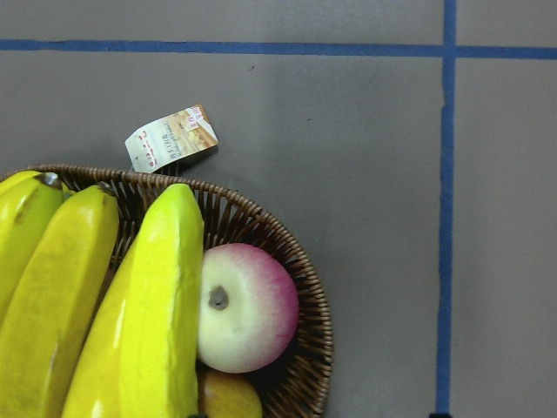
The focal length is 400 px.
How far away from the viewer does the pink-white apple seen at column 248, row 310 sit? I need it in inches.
Roughly 9.2 in.
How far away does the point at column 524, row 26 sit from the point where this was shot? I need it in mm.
Roughly 320 mm.
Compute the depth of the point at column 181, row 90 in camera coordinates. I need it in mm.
Roughly 338 mm.
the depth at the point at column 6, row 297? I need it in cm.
Roughly 22.6 cm.
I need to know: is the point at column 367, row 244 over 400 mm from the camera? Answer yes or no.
No.
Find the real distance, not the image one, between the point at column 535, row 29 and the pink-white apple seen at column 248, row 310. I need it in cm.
Roughly 31.2 cm.
